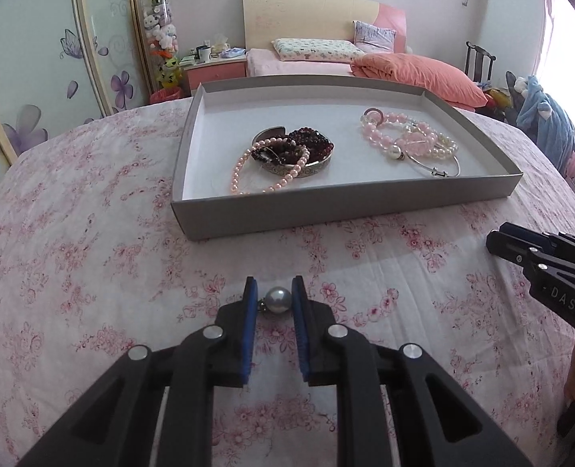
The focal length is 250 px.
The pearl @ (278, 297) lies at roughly 118 millimetres from the camera.
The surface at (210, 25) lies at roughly 1370 millimetres from the camera.
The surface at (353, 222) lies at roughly 159 millimetres from the camera.
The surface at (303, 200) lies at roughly 130 millimetres from the camera.
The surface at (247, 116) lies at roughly 243 millimetres from the camera.
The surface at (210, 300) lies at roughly 123 millimetres from the camera.
